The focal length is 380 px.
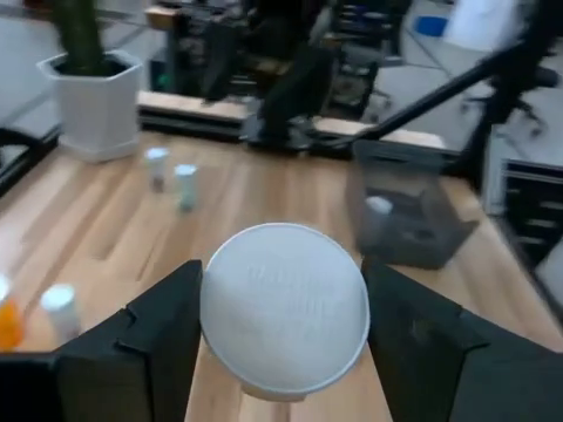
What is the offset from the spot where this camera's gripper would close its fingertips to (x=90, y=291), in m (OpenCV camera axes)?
(-0.213, 0.069, 0.294)

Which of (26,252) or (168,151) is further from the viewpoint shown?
(168,151)

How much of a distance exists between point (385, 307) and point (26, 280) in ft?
1.44

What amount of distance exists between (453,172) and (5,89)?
310.3cm

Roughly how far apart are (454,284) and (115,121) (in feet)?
1.78

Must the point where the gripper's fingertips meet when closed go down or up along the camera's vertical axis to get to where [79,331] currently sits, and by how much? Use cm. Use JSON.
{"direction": "down", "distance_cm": 9.9}

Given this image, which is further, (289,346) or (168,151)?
(168,151)

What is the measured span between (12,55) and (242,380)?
13.395 ft

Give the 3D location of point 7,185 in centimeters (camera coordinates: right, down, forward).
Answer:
(-39.0, -3.6, 50.7)

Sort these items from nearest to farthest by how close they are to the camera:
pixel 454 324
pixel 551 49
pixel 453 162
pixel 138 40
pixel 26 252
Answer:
pixel 454 324 → pixel 26 252 → pixel 551 49 → pixel 453 162 → pixel 138 40

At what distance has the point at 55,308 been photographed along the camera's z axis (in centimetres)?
31.2

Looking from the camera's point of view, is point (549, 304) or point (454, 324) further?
point (549, 304)

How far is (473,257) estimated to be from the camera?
564mm

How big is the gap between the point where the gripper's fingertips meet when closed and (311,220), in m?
0.46

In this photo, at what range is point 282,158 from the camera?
703 millimetres

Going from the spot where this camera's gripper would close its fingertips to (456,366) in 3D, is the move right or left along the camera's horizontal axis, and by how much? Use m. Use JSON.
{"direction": "right", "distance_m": 0.028}

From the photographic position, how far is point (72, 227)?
18.64 inches

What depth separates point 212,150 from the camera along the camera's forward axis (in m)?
0.69

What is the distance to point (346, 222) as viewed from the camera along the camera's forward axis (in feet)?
1.91

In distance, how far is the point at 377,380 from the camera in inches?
15.08

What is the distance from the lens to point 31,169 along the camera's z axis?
556mm

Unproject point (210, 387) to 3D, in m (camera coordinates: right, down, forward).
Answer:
(-0.066, 0.164, 0.346)

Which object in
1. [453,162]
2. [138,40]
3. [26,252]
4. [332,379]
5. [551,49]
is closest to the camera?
[332,379]

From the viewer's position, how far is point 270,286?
100 millimetres

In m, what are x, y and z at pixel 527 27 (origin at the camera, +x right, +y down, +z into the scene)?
(0.362, -0.272, 0.591)

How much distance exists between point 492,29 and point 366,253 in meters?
5.07

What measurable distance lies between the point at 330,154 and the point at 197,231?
0.33 m
